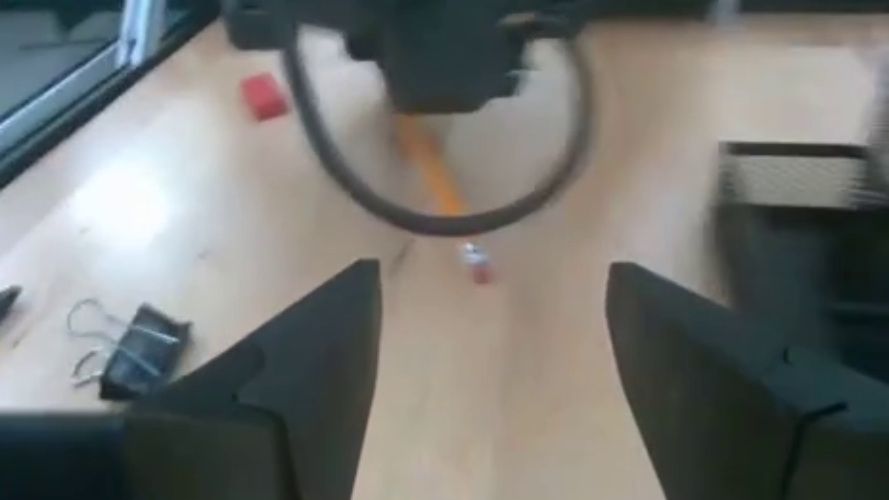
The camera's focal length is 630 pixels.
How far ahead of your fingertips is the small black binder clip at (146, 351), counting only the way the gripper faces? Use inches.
4.0 inches
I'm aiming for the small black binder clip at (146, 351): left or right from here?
left
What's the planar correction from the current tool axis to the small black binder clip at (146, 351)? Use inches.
left by 4.8 inches / down by 3.1 inches
